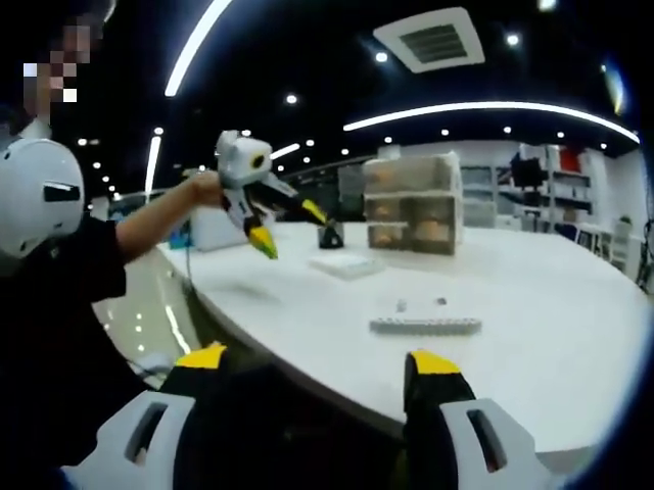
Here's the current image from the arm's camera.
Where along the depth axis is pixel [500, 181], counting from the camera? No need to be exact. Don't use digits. three hundred thirty-one centimetres
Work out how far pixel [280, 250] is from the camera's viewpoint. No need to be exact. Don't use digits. sixty-seven centimetres
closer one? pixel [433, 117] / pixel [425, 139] pixel [433, 117]
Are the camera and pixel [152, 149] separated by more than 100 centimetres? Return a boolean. true
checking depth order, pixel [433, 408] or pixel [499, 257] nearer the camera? pixel [433, 408]
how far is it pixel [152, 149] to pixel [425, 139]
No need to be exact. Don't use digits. six hundred twenty-eight centimetres
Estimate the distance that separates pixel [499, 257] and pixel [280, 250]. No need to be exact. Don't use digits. sixty-one centimetres
